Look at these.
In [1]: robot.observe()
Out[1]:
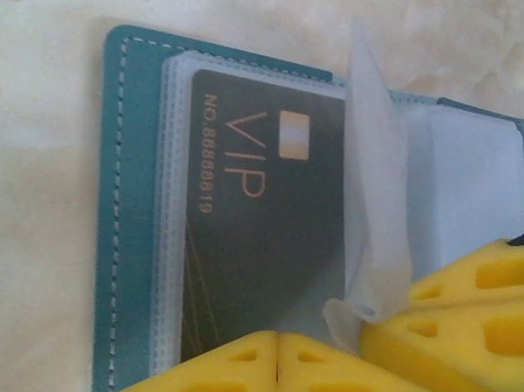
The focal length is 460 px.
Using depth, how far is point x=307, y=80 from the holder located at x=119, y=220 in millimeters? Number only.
60

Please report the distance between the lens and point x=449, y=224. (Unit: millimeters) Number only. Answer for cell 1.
143

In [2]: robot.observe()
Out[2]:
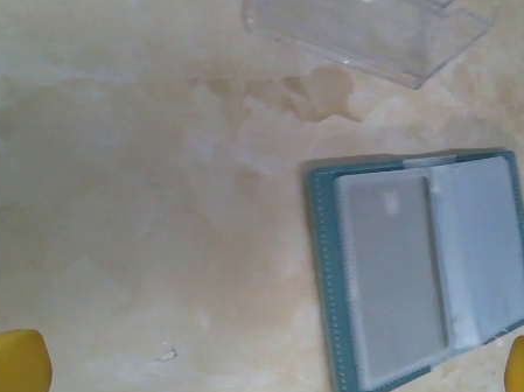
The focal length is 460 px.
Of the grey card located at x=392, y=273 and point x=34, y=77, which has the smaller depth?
point x=34, y=77

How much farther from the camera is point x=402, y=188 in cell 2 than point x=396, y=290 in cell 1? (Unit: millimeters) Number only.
127

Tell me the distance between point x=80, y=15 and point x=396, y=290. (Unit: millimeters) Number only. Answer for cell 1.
85

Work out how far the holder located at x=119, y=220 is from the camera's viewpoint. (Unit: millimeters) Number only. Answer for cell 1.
95

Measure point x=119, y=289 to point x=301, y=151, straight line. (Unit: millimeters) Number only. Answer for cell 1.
54

